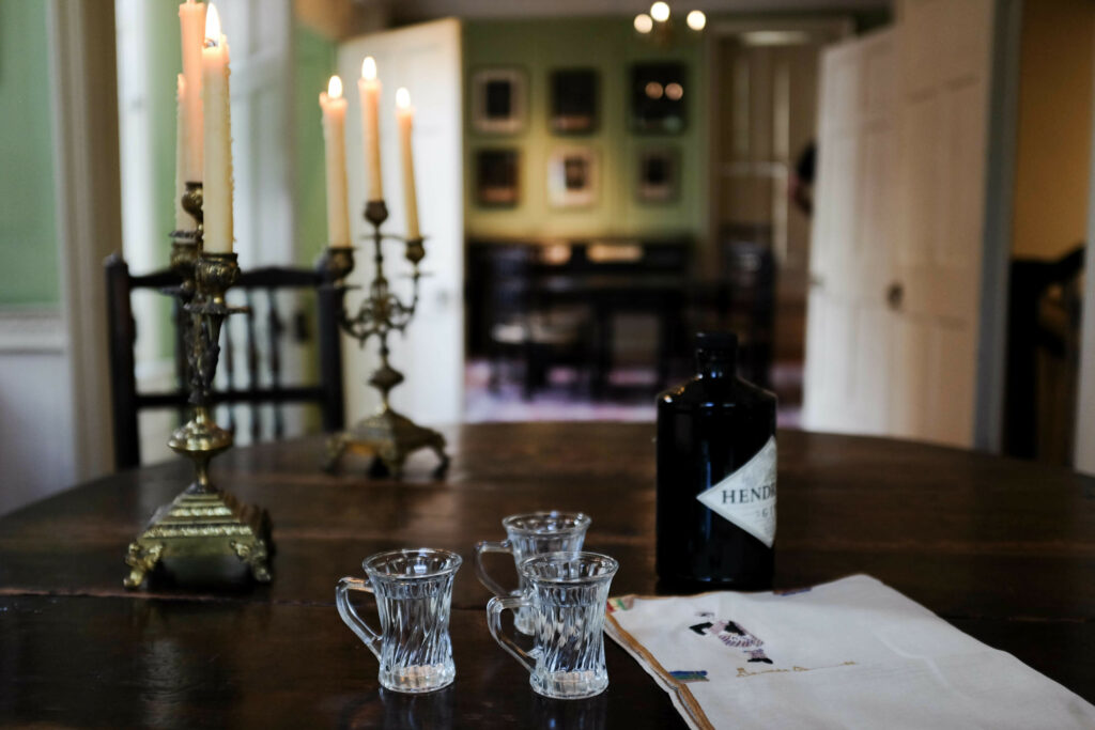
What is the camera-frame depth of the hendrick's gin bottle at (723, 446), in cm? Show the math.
Edge pixels: (716, 332), (716, 589)
Real size parallel to the image plane ≈ 24.2 cm
Size in the image = 589 - 332 = 257 px
Focal length ≈ 1050 px
Depth = focal length * real size / size in the image = 1050 * 24.2 / 257 = 98.9 cm
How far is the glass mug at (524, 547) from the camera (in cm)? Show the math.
Edge pixels: (583, 513), (517, 630)
Real size parallel to the image plane ≈ 12.0 cm
Size in the image = sqrt((583 - 517)^2 + (630 - 513)^2) = 134 px
Depth = focal length * real size / size in the image = 1050 * 12.0 / 134 = 94.0 cm
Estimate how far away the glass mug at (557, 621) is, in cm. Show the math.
Edge pixels: (555, 552), (556, 699)
Real size parallel to the image plane ≈ 10.8 cm
Size in the image = sqrt((556 - 555)^2 + (699 - 552)^2) = 147 px
Depth = focal length * real size / size in the image = 1050 * 10.8 / 147 = 77.1 cm
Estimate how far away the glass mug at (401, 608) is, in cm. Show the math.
Edge pixels: (399, 549), (399, 693)
Real size parallel to the image plane ≈ 10.7 cm
Size in the image = 693 - 549 = 144 px
Depth = focal length * real size / size in the image = 1050 * 10.7 / 144 = 78.0 cm
